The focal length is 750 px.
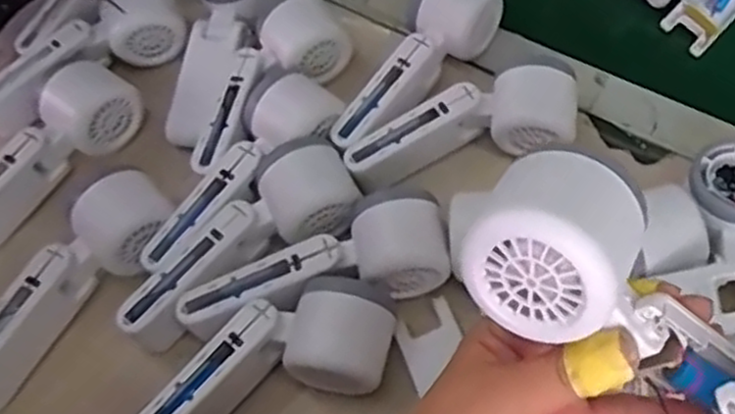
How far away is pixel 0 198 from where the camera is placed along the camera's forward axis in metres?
0.534

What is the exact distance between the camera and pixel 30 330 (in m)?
0.487

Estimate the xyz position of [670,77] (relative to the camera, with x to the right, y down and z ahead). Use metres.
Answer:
(0.247, -0.105, 0.585)

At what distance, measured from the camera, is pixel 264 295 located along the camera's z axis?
0.466 m

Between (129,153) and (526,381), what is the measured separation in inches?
15.65

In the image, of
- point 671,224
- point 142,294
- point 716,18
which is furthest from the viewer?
point 716,18

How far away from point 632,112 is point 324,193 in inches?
9.09

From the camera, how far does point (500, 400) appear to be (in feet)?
0.942

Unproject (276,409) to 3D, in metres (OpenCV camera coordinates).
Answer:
(-0.053, 0.122, 0.478)

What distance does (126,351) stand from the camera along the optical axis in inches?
19.48

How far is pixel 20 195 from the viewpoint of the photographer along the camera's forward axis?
544 millimetres

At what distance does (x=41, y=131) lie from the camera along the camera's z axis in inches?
21.21

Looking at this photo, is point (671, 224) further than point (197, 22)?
No

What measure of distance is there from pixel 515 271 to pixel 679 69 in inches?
15.61

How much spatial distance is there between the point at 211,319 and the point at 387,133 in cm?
16.4

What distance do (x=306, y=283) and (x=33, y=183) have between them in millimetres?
217

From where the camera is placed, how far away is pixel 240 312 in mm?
462

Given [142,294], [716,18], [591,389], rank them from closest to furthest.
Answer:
[591,389], [142,294], [716,18]

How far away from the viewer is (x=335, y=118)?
1.723 ft

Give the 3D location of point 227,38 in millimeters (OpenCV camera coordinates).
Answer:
(-104, -128, 578)

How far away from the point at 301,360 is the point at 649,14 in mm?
382

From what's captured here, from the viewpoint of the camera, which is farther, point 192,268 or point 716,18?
point 716,18

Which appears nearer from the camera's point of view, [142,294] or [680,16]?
[142,294]
